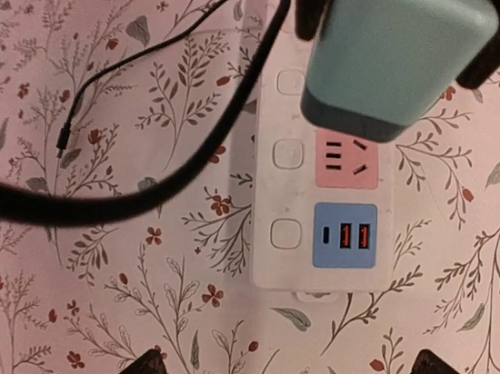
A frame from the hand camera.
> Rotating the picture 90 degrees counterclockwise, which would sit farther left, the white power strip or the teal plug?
The teal plug.
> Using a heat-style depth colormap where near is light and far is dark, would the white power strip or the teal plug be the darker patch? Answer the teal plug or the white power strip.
The white power strip.
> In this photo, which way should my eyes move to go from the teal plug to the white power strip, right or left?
Left.
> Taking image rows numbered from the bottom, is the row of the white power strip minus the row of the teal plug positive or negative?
Negative.
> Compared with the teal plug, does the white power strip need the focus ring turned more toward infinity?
Yes.
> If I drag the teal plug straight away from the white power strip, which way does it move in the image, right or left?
Right.
